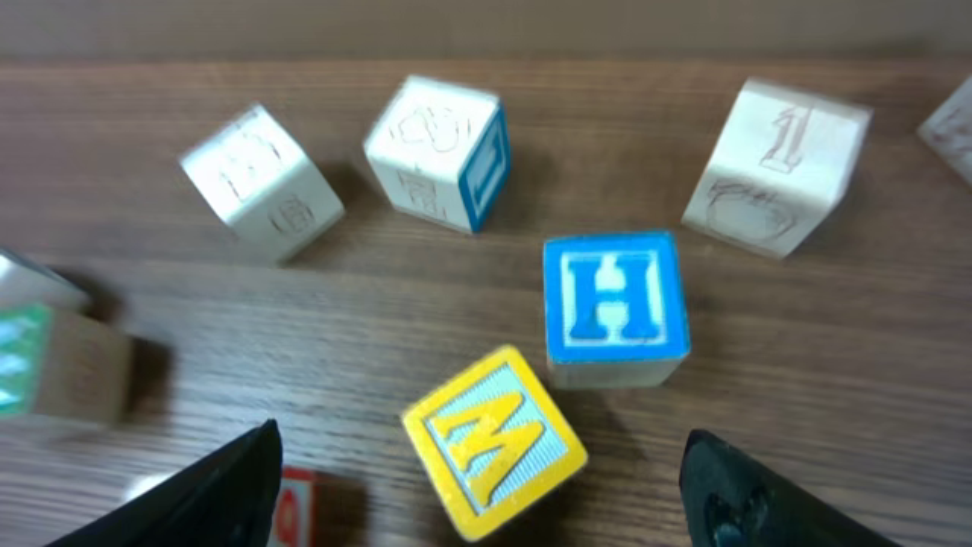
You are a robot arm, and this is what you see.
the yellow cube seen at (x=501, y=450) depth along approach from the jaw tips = 0.011 metres
